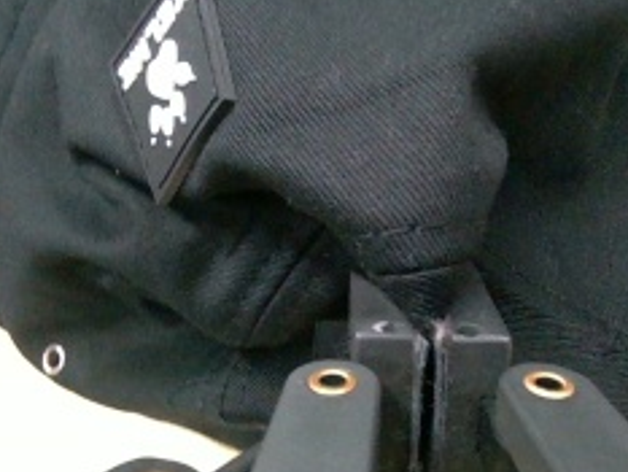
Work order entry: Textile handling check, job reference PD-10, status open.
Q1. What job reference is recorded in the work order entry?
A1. PD-10

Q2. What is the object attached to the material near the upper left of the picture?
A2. It is a black, diamond-shaped patch with white markings.

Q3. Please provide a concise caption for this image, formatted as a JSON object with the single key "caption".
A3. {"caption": "Gripper jaws positioned at a folded black fabric item"}

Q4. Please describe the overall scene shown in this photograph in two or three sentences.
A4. A folded, dark fabric item fills most of the view, with a diamond-shaped patch bearing white markings attached to it. The dark jaws of a gripper reach in from the bottom and meet the fabric. A pale surface is visible at the lower left.

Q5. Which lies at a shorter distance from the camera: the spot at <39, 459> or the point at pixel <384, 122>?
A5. The point at pixel <384, 122>.

